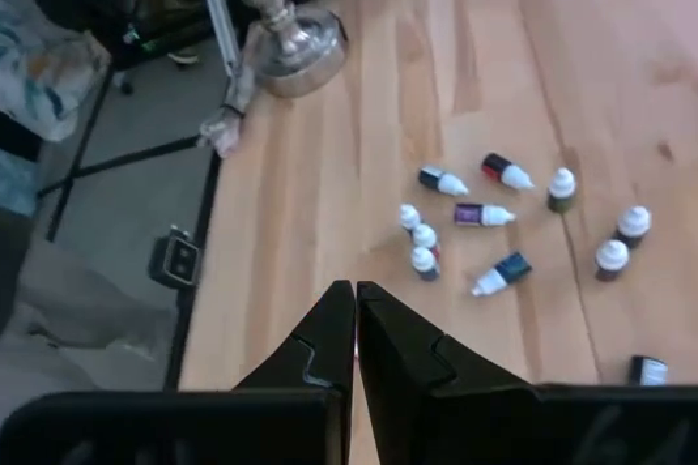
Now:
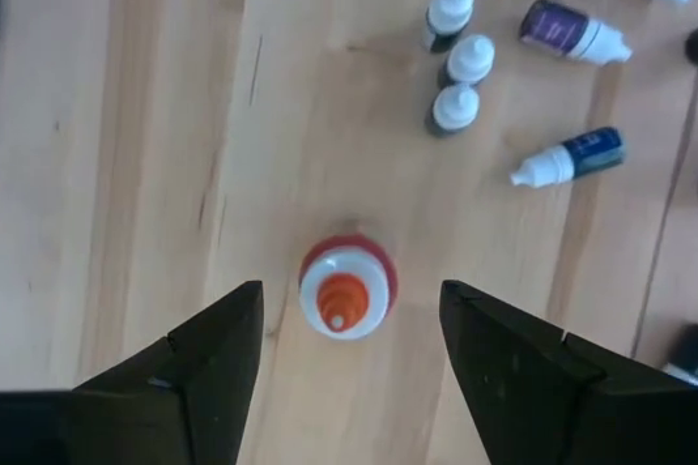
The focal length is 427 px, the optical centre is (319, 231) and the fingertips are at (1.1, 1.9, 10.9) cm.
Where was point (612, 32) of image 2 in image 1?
[498, 207]
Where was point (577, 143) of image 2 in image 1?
[500, 264]
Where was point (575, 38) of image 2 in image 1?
[480, 215]
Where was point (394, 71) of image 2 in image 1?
[396, 256]
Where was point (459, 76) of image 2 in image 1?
[418, 244]
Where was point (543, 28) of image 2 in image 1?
[461, 214]
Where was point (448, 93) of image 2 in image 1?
[414, 252]
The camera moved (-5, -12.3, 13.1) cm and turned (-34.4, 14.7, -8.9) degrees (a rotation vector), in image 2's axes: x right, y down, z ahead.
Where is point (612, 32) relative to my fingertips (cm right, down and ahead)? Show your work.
Same point in image 1: (498, 207)
Lens distortion: small
Corrected for the turn = (498, 207) rotated by (34.4, -14.7, 8.9) degrees = (426, -55)
Shift in x = 426 - 612 = -186 px
Pixels from centre = 426 - 319 = 107 px
Depth = (focal length × move right - pixels from centre × move ahead) / shift = (427 × (-5) - 107 × 13.1) / (-186) = (-2135 - 1401.7) / (-186) = -3536.7 / (-186) = 19.0 cm
Right of the camera ≈ 13.2 cm
Down from the camera ≈ -9.0 cm
From the fingertips = (right, down, depth) - fingertips = (13.2, -9.0, 19.0) - (1.1, 1.9, 10.9) = (12.1, -10.9, 8.1) cm
If I closed now, would that point be between the fingertips? no
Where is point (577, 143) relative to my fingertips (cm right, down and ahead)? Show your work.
Same point in image 1: (500, 264)
Lens distortion: small
Corrected for the turn = (500, 264) rotated by (34.4, -14.7, 8.9) degrees = (406, 15)
Shift in x = 406 - 577 = -171 px
Pixels from centre = 406 - 319 = 87 px
Depth = (focal length × move right - pixels from centre × move ahead) / shift = (427 × (-5) - 87 × 13.1) / (-171) = (-2135 - 1139.7) / (-171) = -3274.7 / (-171) = 19.2 cm
Right of the camera = (x - centre x) × depth / focal length = (577 - 319) × 19.2 / 427 = 11.6 cm
Down from the camera = (y - centre y) × depth / focal length = (143 - 231) × 19.2 / 427 = -4.0 cm
From the fingertips = (right, down, depth) - fingertips = (11.6, -4.0, 19.2) - (1.1, 1.9, 10.9) = (10.5, -5.9, 8.3) cm
If I closed now, would that point be between the fingertips? no
